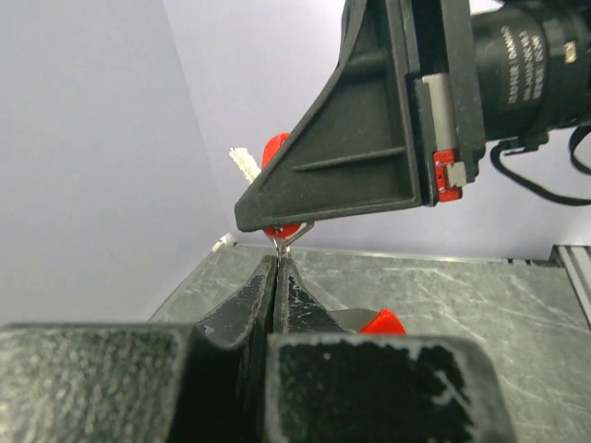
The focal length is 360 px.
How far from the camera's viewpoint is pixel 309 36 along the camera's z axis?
0.630 metres

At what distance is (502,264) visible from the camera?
26.11 inches

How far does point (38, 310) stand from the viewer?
513 millimetres

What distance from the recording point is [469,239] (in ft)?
2.396

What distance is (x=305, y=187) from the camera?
0.532 feet

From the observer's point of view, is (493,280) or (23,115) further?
(493,280)

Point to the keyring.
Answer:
(285, 242)

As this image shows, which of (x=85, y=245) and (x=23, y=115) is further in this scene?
(x=85, y=245)

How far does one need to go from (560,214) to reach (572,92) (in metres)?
0.626

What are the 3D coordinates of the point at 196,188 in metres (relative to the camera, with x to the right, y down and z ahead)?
(-0.222, -0.080, 0.817)

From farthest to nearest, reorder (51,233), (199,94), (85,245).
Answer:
(199,94) > (85,245) > (51,233)

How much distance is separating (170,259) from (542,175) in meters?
0.725

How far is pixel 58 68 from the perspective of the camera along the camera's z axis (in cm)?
51.3

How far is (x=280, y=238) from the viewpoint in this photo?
0.556 feet

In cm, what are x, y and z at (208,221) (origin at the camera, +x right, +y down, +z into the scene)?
(-20.7, -0.7, 86.7)

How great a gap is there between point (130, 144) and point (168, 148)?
0.092 metres

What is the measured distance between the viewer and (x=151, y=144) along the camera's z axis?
687 millimetres

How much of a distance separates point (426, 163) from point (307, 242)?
73.0 centimetres
